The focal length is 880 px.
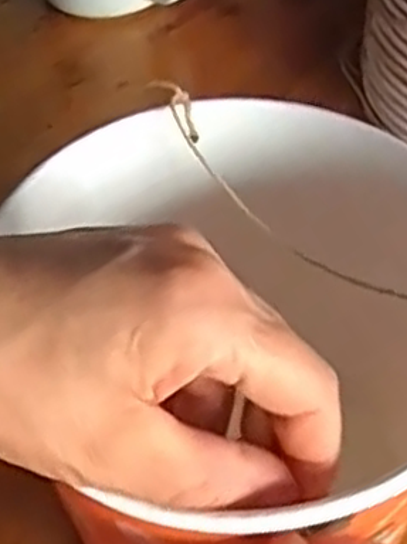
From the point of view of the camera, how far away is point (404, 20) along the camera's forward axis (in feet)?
1.491

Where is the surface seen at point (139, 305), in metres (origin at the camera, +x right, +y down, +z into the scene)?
(-0.015, 0.007, 0.206)

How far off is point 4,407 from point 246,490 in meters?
0.065

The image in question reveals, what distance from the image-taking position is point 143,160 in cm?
33.0

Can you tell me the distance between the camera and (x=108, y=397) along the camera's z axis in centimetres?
21.1

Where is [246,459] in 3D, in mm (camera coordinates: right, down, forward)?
(10, 46, 234)

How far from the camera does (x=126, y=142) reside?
326 mm

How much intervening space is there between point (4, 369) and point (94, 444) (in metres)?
0.028

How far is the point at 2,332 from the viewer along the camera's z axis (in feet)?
0.674

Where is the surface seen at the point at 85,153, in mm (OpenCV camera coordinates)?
(-43, -43, 320)

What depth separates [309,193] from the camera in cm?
32.4

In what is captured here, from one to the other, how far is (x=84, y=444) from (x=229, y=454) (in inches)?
1.55

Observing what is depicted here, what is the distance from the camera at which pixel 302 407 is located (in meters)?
0.227

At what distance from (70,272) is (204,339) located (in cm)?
3.6

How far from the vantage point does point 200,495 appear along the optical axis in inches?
8.96

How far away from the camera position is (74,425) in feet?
0.693
